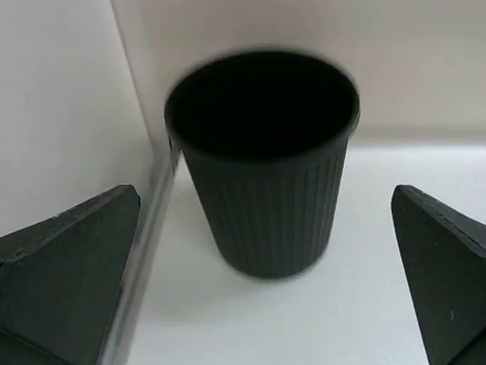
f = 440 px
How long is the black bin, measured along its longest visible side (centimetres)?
31.4 centimeters.
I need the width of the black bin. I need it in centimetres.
It measures about 21.0 centimeters.
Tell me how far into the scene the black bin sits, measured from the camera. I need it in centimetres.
That's 66.7 centimeters.
